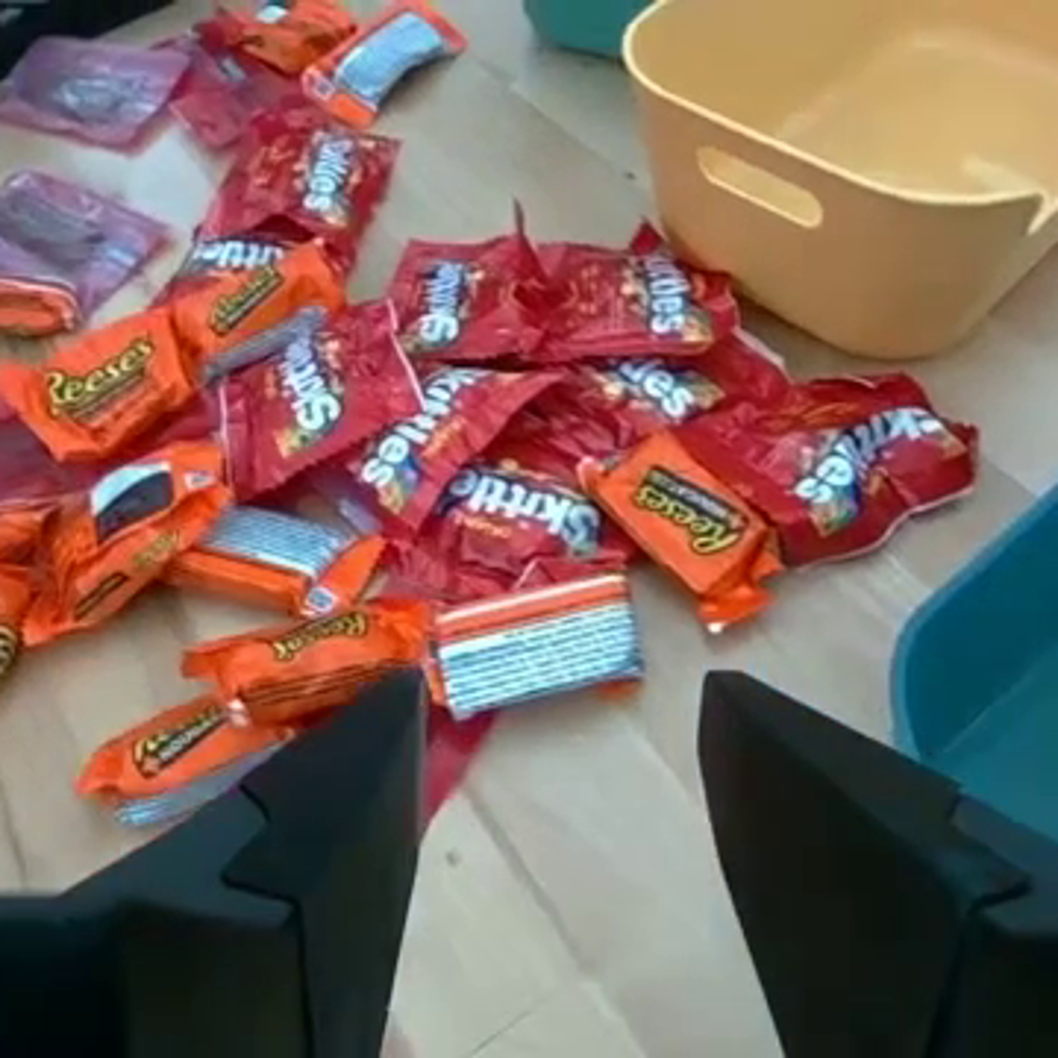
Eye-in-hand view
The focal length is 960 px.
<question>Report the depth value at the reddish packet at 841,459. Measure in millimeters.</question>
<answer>I'd say 281 millimeters.</answer>
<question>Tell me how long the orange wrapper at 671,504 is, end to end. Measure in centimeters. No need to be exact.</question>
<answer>Approximately 6 centimeters.</answer>
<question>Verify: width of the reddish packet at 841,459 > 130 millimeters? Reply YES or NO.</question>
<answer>NO</answer>
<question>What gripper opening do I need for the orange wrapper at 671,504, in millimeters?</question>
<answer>I'd estimate 30 millimeters.</answer>
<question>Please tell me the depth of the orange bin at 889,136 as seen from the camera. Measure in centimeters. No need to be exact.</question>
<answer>Somewhere near 38 centimeters.</answer>
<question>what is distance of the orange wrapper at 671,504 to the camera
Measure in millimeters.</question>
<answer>I'd say 281 millimeters.</answer>
